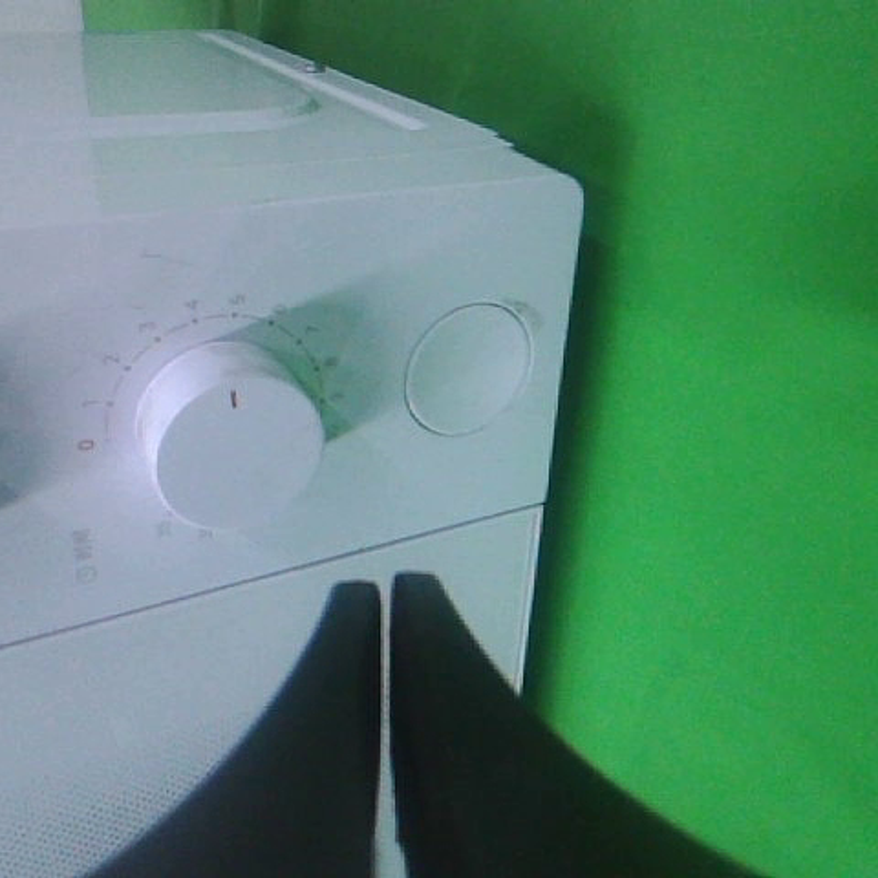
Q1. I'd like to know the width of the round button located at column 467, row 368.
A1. 0.034 meters or so.

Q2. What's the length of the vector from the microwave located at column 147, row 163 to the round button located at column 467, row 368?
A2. 0.086 meters

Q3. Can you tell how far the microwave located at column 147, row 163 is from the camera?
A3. Close to 0.207 meters.

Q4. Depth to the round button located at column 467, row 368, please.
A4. 0.214 meters or so.

